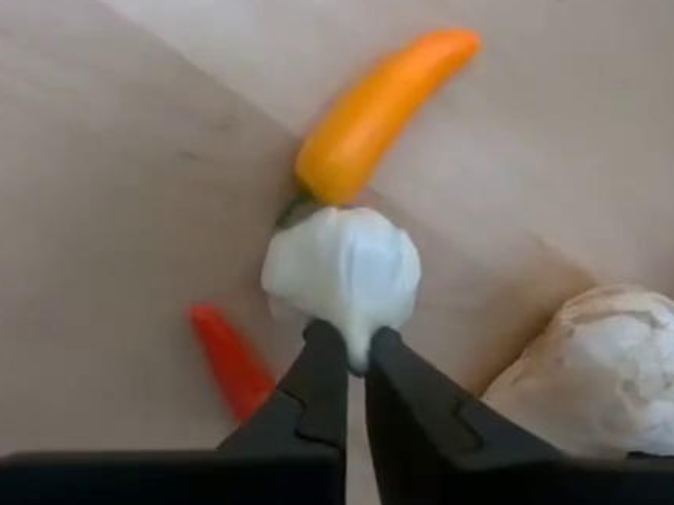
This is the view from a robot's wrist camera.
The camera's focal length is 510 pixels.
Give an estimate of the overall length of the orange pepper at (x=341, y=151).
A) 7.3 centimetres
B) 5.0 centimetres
B
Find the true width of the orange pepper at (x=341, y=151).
1.4 centimetres
